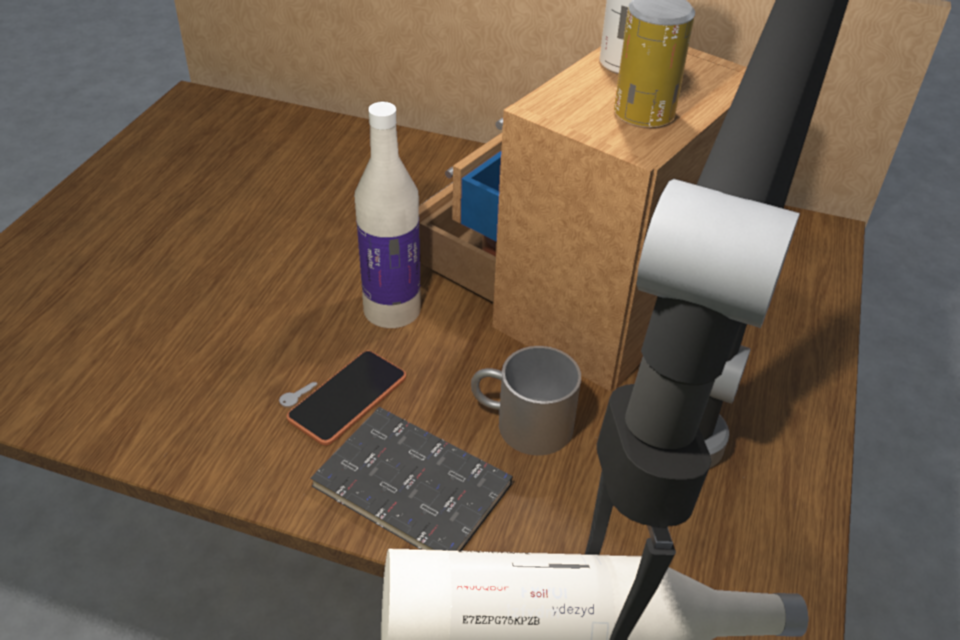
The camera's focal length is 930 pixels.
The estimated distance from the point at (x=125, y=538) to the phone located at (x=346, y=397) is 0.912 meters.
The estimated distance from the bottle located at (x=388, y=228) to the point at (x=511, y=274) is 0.161 meters.
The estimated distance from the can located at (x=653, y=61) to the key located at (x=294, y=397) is 0.562 meters.
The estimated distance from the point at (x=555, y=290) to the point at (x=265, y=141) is 0.667 meters.
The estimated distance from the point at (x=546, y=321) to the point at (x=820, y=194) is 0.583 meters.
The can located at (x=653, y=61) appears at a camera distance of 0.923 meters.
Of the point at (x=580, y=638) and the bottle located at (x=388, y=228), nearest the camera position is the point at (x=580, y=638).
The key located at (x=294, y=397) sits 1.113 meters from the camera.
